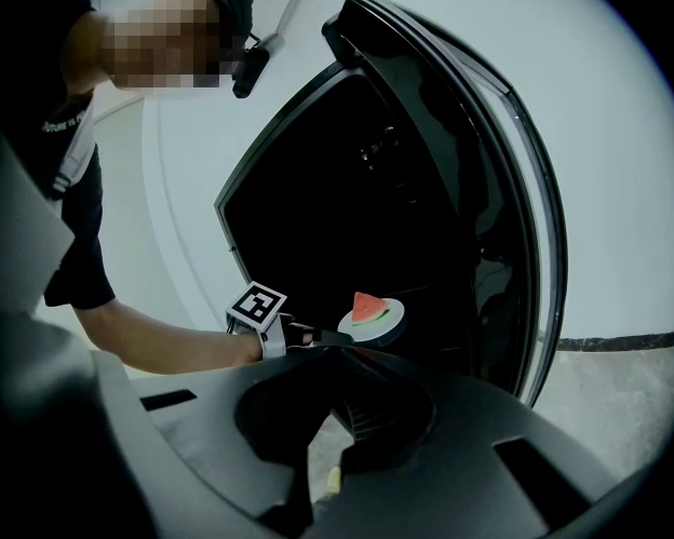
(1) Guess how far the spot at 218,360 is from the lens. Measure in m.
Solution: 0.15 metres
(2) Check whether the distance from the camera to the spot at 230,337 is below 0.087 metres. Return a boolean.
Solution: false
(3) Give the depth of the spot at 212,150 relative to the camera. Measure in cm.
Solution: 57 centimetres
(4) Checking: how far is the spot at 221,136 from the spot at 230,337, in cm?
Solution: 96 centimetres
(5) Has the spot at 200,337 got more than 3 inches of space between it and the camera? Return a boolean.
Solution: true
